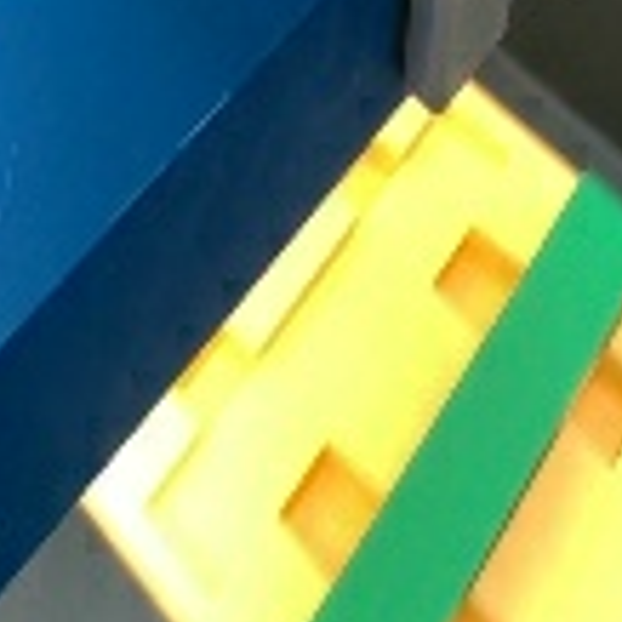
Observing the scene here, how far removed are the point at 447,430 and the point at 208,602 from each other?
4.10 inches

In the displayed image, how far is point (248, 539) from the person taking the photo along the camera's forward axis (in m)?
0.365

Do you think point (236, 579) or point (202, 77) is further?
point (236, 579)

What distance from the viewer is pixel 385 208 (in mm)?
422

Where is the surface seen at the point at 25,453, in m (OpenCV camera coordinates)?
(-0.036, 0.013, 0.115)

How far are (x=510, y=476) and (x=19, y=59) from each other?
266mm

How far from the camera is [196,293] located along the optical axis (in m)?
0.132

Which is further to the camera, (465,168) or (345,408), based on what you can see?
(465,168)

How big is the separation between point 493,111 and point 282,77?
1.076ft

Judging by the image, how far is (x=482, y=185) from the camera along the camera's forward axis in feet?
1.398

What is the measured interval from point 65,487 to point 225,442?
25.6 centimetres

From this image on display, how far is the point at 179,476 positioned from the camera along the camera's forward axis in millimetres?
378

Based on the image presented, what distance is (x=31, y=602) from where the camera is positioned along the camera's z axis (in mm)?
407

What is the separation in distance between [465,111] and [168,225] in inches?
13.24

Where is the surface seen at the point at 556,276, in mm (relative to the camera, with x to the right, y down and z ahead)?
(101, -11, 371)

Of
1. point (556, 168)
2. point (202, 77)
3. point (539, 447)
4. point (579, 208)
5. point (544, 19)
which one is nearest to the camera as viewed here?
point (202, 77)

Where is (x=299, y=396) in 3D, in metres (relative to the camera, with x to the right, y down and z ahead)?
(-0.005, 0.027, 0.390)

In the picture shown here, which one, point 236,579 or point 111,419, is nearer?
point 111,419

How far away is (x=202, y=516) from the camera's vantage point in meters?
0.374

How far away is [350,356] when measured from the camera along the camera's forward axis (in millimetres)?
395

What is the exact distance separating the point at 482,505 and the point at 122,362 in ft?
0.784

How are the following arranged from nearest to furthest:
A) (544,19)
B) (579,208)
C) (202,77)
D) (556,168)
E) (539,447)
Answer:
(202,77)
(539,447)
(579,208)
(556,168)
(544,19)

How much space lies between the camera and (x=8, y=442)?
111mm
